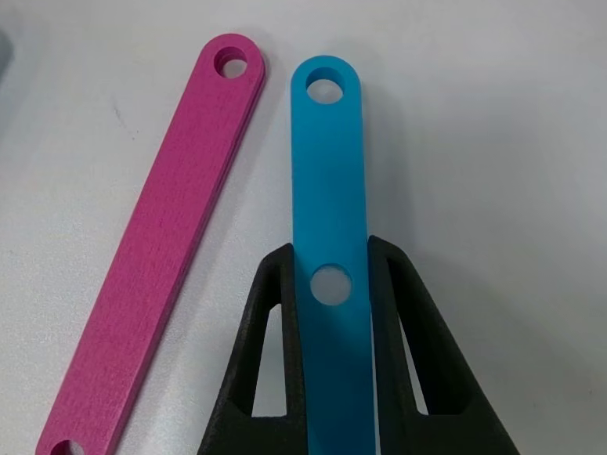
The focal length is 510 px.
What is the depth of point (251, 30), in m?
0.145
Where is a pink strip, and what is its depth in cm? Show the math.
Location: (155, 250)
Opposite edges: (117, 249), (185, 277)
Apparent size = sqrt((185 - 117)**2 + (277 - 249)**2) = 74 px
Actual size ~ 2.0 cm
Depth = focal length * actual size / apparent size = 510 * 2.0 / 74 = 13.8 cm
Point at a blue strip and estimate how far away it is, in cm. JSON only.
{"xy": [327, 174], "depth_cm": 12.9}
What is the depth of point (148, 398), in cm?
13.6
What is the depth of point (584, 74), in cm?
14.1
